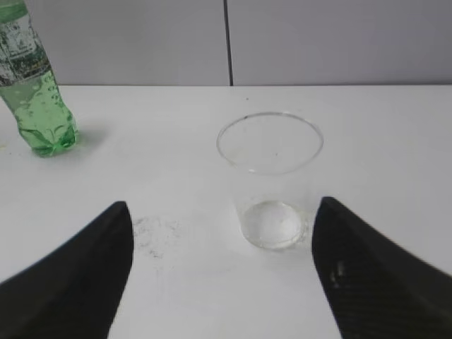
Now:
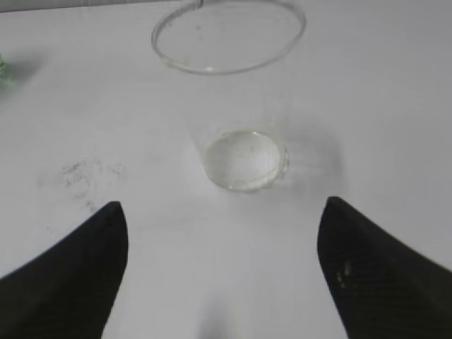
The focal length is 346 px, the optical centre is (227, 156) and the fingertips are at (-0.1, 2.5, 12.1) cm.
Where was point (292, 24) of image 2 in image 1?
[313, 136]
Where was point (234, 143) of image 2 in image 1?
[266, 210]
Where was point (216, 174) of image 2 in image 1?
[251, 234]
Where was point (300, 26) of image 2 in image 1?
[319, 142]
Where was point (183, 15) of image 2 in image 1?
[238, 124]
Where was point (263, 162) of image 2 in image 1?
[288, 228]
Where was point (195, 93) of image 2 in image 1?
[243, 179]
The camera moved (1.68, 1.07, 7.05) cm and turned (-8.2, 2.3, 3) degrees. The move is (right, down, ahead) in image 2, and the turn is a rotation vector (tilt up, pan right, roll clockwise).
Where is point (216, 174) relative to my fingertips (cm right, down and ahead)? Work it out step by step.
Same point in image 1: (251, 234)
Lens distortion: small
Corrected for the turn = (251, 234) rotated by (8.2, -2.3, -3) degrees = (239, 182)
Disparity in x = 239 - 216 = 23 px
Pixels from centre = 239 - 227 = 12 px
Depth = (focal length * move right - pixels from centre * move ahead) / disparity = (346 * 1.68 - 12 * 7.05) / 23 = (581.28 - 84.6) / 23 = 496.68 / 23 = 21.6 cm
Right of the camera = (x - centre x) * depth / focal length = (216 - 227) * 21.6 / 346 = -0.7 cm
Down from the camera = (y - centre y) * depth / focal length = (174 - 156) * 21.6 / 346 = 1.1 cm
From the fingertips = (right, down, depth) - fingertips = (-0.7, 1.1, 21.6) - (-0.1, 2.5, 12.1) = (-0.6, -1.4, 9.5) cm
Would closing now pinch that exact spot? no
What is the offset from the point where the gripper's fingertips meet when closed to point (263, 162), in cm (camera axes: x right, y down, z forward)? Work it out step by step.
Same point in image 1: (288, 228)
Lens distortion: small
Corrected for the turn = (288, 228) rotated by (8.2, -2.3, -3) degrees = (275, 174)
Disparity in x = 275 - 263 = 12 px
Pixels from centre = 275 - 227 = 48 px
Depth = (focal length * move right - pixels from centre * move ahead) / disparity = (346 * 1.68 - 48 * 7.05) / 12 = (581.28 - 338.4) / 12 = 242.88 / 12 = 20.2 cm
Right of the camera = (x - centre x) * depth / focal length = (263 - 227) * 20.2 / 346 = 2.1 cm
Down from the camera = (y - centre y) * depth / focal length = (162 - 156) * 20.2 / 346 = 0.4 cm
From the fingertips = (right, down, depth) - fingertips = (2.1, 0.4, 20.2) - (-0.1, 2.5, 12.1) = (2.2, -2.1, 8.1) cm
Would closing now pinch that exact spot? no
